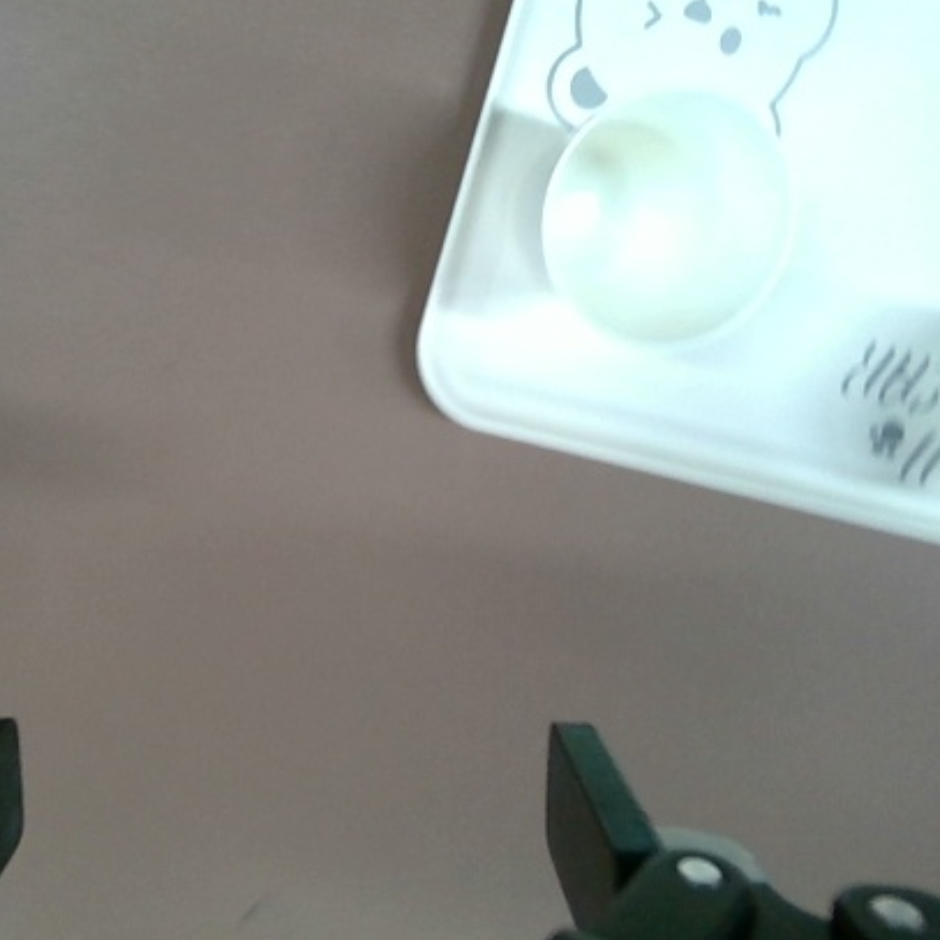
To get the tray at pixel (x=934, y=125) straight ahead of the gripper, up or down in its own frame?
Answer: Up.
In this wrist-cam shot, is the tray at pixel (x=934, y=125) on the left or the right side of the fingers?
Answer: Right.
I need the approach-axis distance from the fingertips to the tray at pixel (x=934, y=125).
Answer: 19.4 centimetres.
